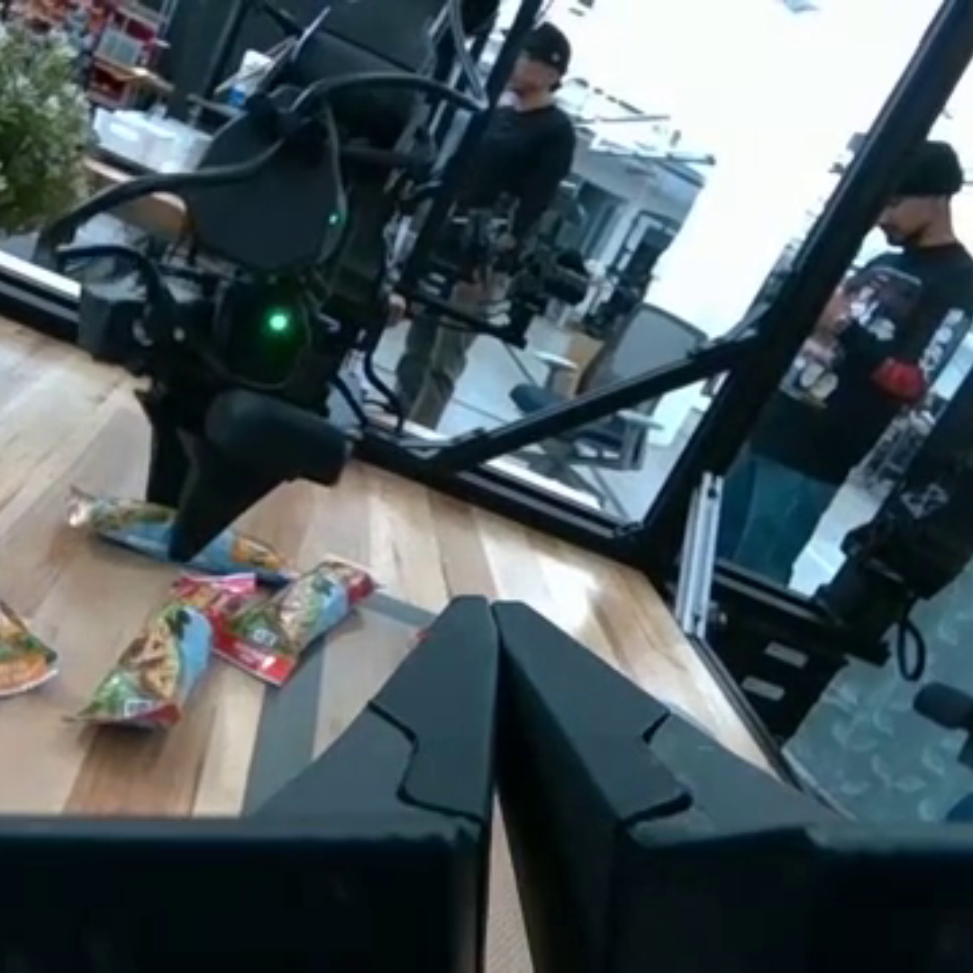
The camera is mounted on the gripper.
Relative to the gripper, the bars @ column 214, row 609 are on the left.
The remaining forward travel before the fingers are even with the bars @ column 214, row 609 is 27.8 centimetres.
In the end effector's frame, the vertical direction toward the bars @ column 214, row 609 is down.
